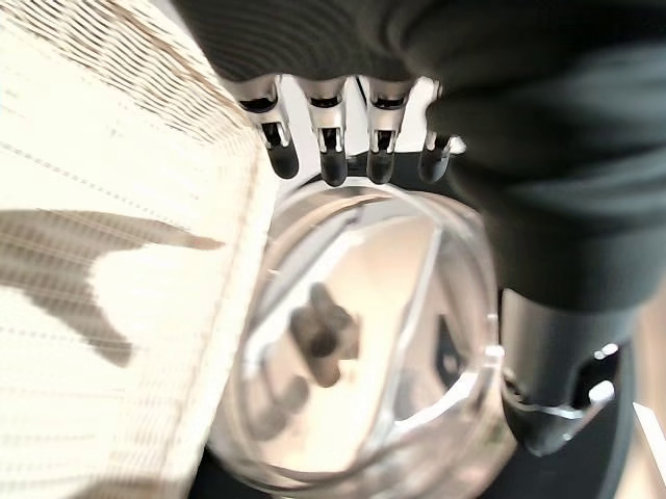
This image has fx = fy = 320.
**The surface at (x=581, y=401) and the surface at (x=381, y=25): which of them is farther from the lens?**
The surface at (x=581, y=401).

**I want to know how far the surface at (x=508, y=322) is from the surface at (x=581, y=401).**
Around 28 millimetres.

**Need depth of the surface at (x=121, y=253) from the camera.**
Around 246 millimetres.

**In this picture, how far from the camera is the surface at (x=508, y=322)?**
Around 79 millimetres.

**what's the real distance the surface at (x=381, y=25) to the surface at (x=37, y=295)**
Around 253 millimetres.

